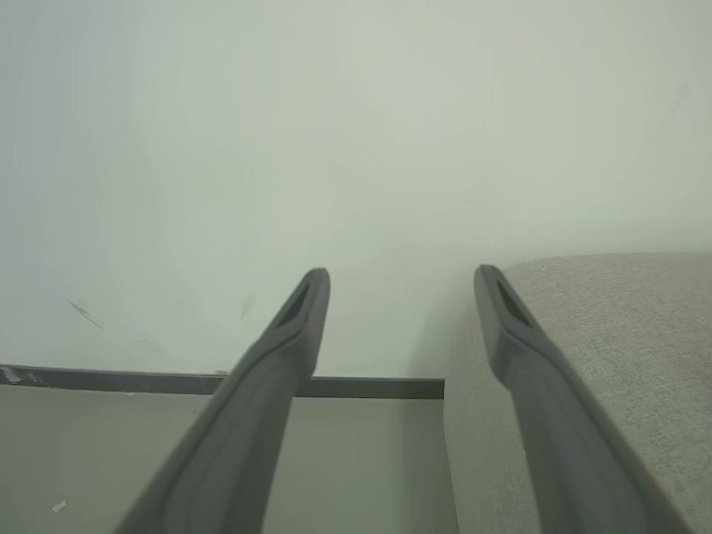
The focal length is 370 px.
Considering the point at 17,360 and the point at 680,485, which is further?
the point at 17,360

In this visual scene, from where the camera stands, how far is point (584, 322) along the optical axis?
25.8 centimetres

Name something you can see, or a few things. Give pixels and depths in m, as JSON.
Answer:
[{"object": "dark baseboard", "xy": [130, 380], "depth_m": 0.640}, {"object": "seat", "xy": [650, 355], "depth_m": 0.218}]

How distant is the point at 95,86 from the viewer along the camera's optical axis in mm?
385

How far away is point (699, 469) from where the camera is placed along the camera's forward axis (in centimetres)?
16.0

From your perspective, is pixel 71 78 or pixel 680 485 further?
pixel 71 78

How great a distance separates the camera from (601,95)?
0.337 metres

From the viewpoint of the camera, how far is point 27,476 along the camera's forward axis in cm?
52.2

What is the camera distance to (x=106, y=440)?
0.569 m

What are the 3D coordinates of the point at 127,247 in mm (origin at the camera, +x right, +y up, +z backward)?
(-296, 25, -493)

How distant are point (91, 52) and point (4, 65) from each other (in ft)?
0.344

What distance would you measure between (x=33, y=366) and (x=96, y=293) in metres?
0.248

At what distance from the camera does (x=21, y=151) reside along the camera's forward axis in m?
0.432

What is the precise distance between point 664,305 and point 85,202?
60.9 cm

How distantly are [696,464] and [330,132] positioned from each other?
15.06 inches

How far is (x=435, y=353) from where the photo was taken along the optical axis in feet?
1.808

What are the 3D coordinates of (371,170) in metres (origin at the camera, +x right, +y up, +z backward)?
(0.018, 0.107, -0.404)

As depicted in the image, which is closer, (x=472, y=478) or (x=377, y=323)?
(x=472, y=478)
